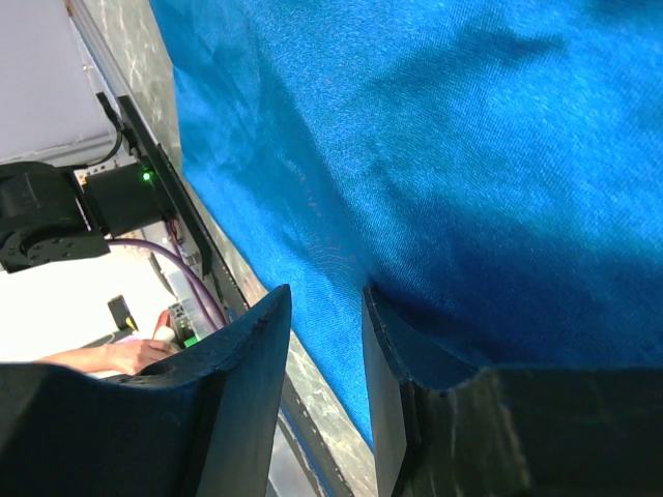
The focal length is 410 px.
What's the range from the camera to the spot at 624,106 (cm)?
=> 6.0
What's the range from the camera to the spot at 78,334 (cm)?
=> 232.3
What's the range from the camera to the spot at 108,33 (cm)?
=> 37.9
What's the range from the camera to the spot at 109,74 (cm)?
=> 44.4
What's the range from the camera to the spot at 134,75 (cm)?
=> 35.8
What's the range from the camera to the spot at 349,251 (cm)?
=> 14.2
